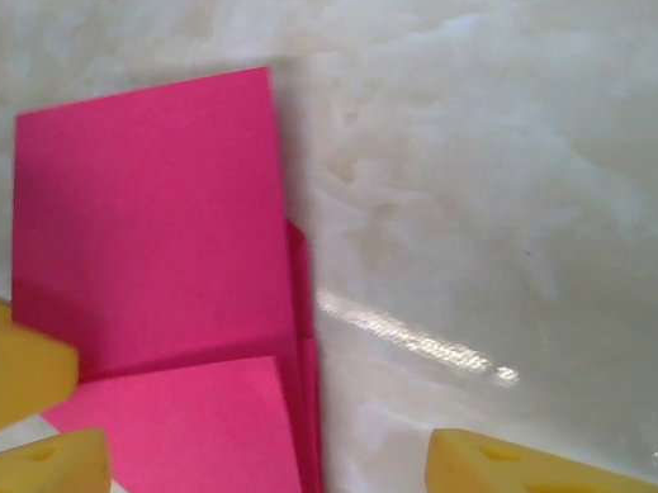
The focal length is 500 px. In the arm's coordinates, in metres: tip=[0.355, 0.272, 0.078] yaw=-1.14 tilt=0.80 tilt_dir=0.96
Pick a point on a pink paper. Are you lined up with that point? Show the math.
Pink paper: at (213, 418)
Going straight down, the gripper lands at: (369, 423)
Offset right in the image ≈ -0.041 m
Offset up in the image ≈ 0.001 m
Image right, in the arm's axes = (cos(yaw), sin(yaw)) = (cos(-1.14), sin(-1.14)) = (0.418, -0.909)
Image up, in the arm's axes = (-sin(yaw), cos(yaw)) = (0.909, 0.418)
Move = offset right × image right + offset up × image up = -0.041 × (0.418, -0.909) + 0.001 × (0.909, 0.418) = (-0.016, 0.038) m
New position = tip + move = (0.355, 0.272) + (-0.016, 0.038) = (0.339, 0.310) m
Length of the move = √((-0.016)² + 0.038²) = 0.041 m
Lined up (within 0.02 m)? 0.041 ≥ 0.02, so no
